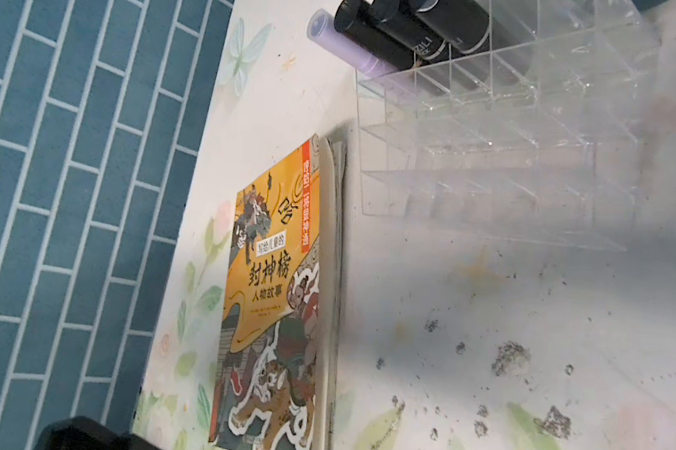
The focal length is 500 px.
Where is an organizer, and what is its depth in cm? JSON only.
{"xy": [504, 174], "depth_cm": 28.9}
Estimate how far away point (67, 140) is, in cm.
62.2
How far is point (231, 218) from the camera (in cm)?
53.7
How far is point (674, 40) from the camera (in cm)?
23.7
